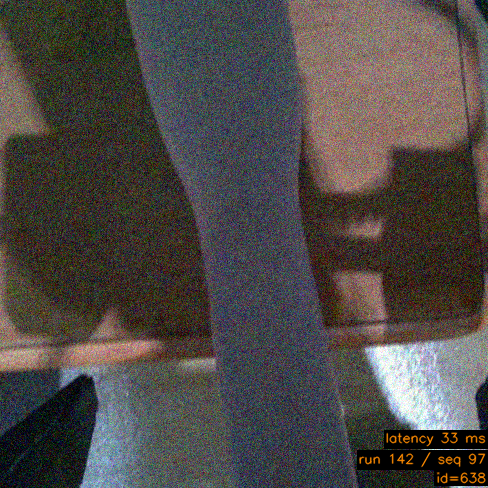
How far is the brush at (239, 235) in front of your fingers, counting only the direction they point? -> 0.029m
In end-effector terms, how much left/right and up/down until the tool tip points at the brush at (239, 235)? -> Left by 0.009m; up by 0.024m
